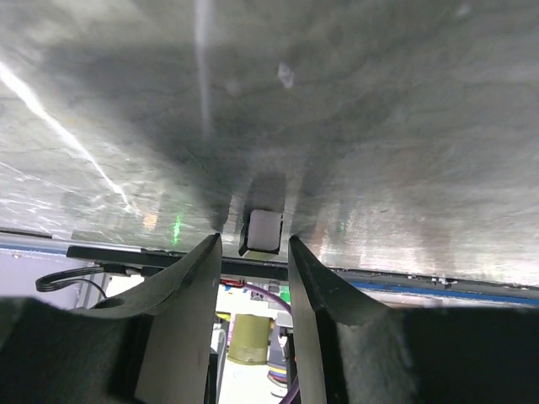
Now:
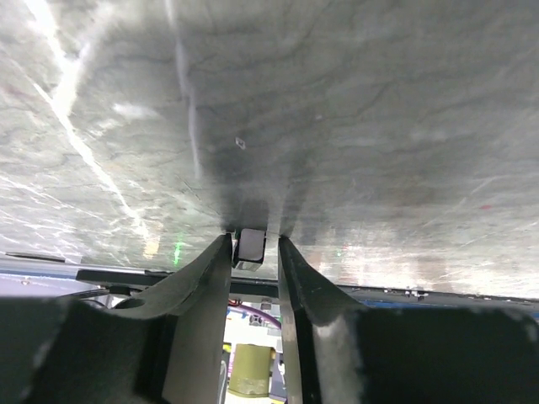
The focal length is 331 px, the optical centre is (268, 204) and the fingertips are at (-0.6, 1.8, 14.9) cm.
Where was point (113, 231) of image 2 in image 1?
[97, 209]
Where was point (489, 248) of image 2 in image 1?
out of view
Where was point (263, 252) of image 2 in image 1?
[279, 239]
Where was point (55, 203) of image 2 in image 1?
[14, 173]
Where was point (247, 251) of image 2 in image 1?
[258, 238]
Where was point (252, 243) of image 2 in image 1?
[265, 229]
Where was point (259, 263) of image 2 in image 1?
[274, 253]
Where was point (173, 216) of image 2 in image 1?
[170, 194]
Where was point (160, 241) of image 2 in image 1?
[156, 222]
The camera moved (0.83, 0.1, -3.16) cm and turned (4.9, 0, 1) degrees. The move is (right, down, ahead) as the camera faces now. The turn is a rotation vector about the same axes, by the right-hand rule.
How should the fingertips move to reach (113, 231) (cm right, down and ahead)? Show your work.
Match in image 1: (97, 209)
Lens distortion: small
Without the rotation = (97, 209) rotated by (-4.9, 0, -1) degrees = (96, 240)
Shift in x = 96 - 113 = -17 px
Pixels from centre = 96 - 268 = -172 px
Depth = (focal length * move right - pixels from centre * move ahead) / shift = (331 * 0.83 - (-172) * (-3.16)) / (-17) = (274.73 - 543.52) / (-17) = -268.79 / (-17) = 15.8 cm
Right of the camera = (x - centre x) * depth / focal length = (113 - 268) * 15.8 / 331 = -7.4 cm
Down from the camera = (y - centre y) * depth / focal length = (231 - 204) * 15.8 / 331 = 1.3 cm
Offset = (right, down, depth) - fingertips = (-7.4, 1.3, 15.8) - (-0.6, 1.8, 14.9) = (-6.8, -0.5, 0.9) cm
Between the fingers? no
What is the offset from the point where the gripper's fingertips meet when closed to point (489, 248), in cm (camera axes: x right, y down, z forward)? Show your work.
Match in image 1: out of view, so can't triangulate
Estimated depth ~ 13.2 cm
Right of the camera ~ 9.0 cm
Down from the camera ~ 1.8 cm
Offset = (right, down, depth) - fingertips = (9.0, 1.8, 13.2) - (-0.6, 1.8, 14.9) = (9.6, 0.0, -1.7) cm
Between the fingers? no
